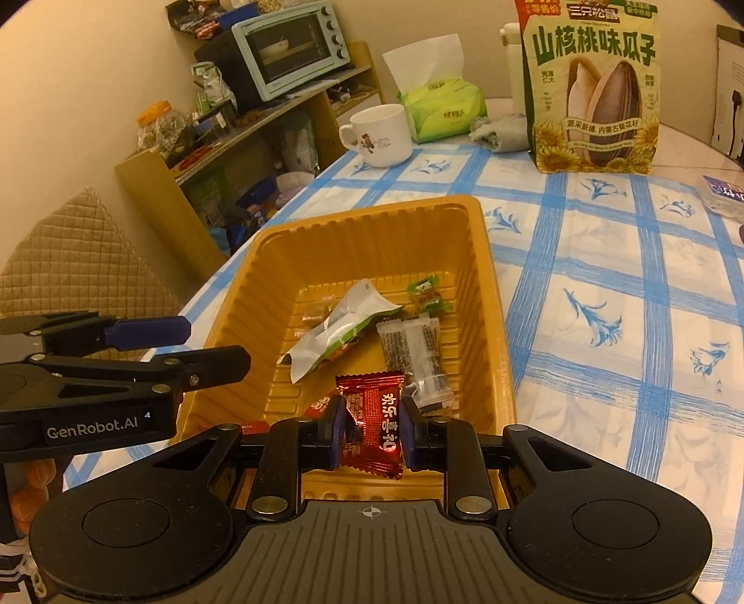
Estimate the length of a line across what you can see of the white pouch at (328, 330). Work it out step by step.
Physical size ~ 9.5 cm
Endpoints: (290, 358), (381, 294)
Apparent size = sqrt((381 - 290)**2 + (358 - 294)**2) = 111 px
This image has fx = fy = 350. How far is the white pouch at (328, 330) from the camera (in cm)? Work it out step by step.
Distance = focal length * physical size / apparent size = 350 * 9.5 / 111 = 30.0 cm
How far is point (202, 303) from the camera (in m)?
0.400
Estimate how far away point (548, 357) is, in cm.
23.5
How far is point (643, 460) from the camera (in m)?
0.163
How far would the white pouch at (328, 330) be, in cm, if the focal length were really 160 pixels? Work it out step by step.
Distance = focal length * physical size / apparent size = 160 * 9.5 / 111 = 13.7 cm
